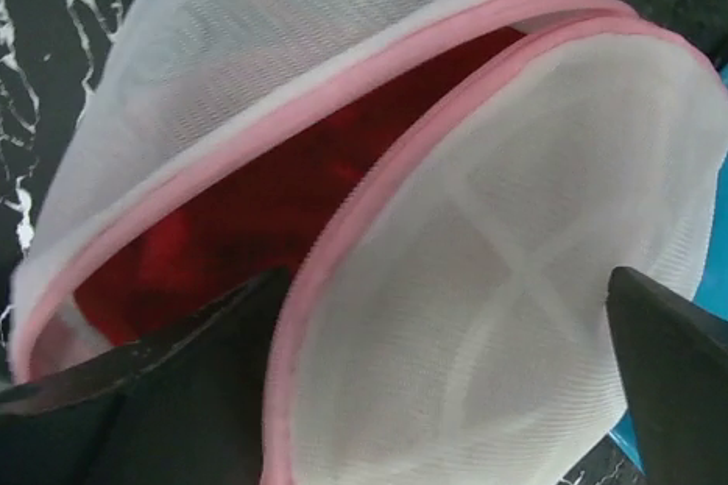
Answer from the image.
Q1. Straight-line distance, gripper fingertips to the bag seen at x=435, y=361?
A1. I'd put it at 31 mm.

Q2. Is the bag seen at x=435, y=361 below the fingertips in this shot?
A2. Yes.

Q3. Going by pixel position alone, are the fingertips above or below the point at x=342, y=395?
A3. The fingertips appear above the point at x=342, y=395 in the picture.

